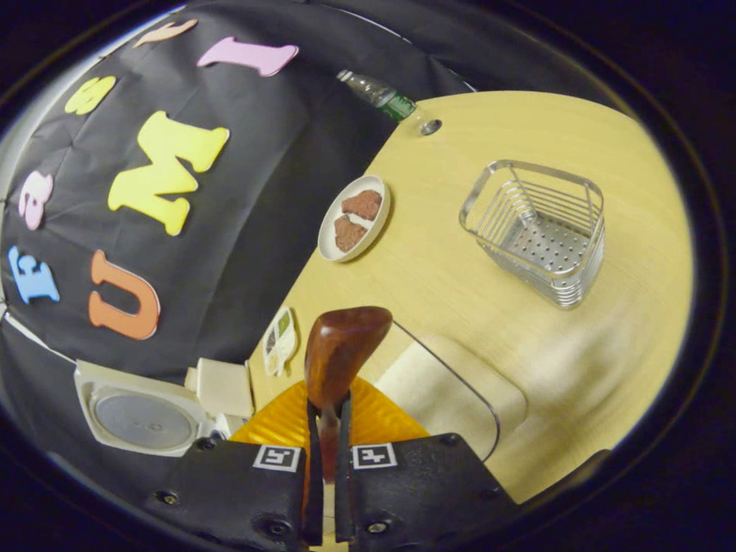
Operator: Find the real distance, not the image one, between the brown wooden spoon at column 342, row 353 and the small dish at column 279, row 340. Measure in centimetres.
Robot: about 51.5 centimeters
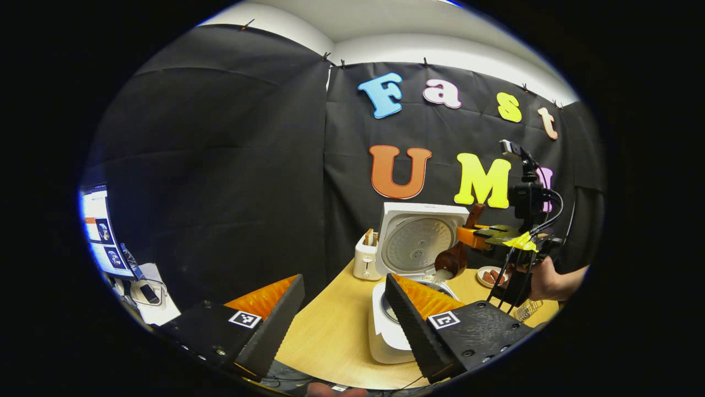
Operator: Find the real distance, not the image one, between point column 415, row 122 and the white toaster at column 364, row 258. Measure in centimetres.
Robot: about 80.0 centimeters
